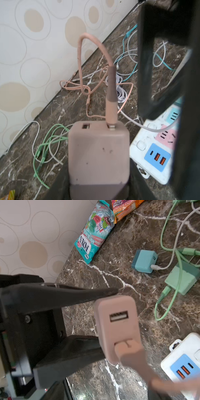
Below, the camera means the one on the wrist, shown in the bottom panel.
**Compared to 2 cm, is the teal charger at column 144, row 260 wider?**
yes

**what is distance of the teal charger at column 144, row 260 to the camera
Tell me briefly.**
Approximately 29.8 cm.

